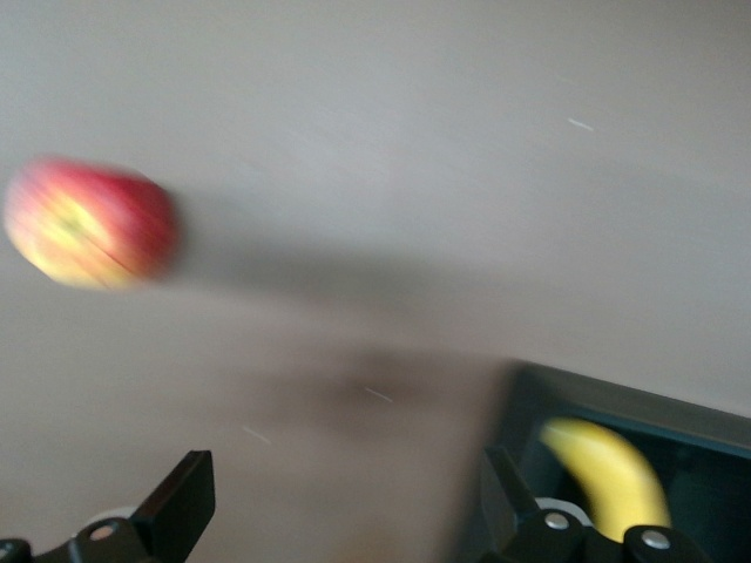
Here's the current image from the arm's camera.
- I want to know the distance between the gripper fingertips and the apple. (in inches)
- Around 7.0 inches.
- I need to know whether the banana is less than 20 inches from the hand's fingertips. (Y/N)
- Y.
